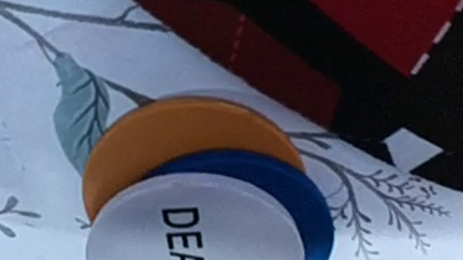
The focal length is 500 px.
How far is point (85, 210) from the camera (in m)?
0.111
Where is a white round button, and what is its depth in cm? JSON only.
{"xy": [190, 248], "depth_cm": 9.7}
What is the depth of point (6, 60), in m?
0.096
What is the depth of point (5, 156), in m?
0.106
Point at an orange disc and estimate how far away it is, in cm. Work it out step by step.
Position in the image: (177, 127)
Opposite edges: (85, 169), (276, 124)
Size in the image = √((276 − 85)² + (169 − 124)²) = 196 px
Real size ≈ 4.0 cm
Distance = focal length × real size / size in the image = 500 × 4.0 / 196 = 10.2 cm
